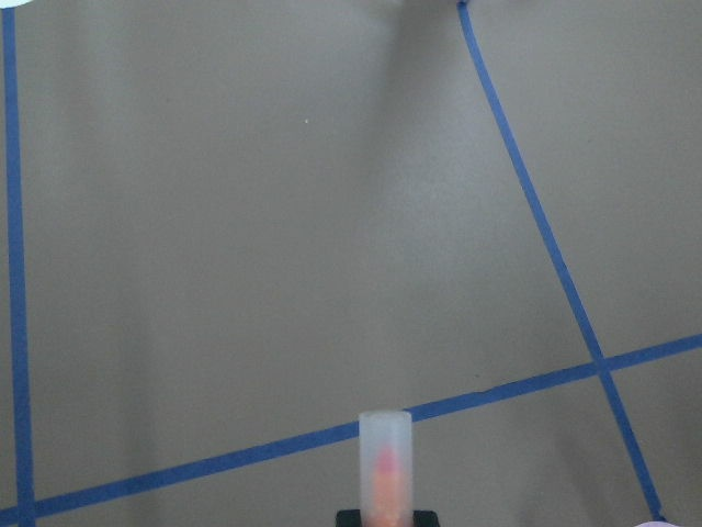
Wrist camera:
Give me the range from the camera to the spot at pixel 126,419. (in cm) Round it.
34 centimeters

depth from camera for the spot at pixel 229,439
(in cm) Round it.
35 centimeters

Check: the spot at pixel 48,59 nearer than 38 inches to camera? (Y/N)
Y

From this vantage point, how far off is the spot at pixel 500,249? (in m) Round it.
0.42 meters

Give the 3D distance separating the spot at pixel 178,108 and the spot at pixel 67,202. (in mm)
120 millimeters

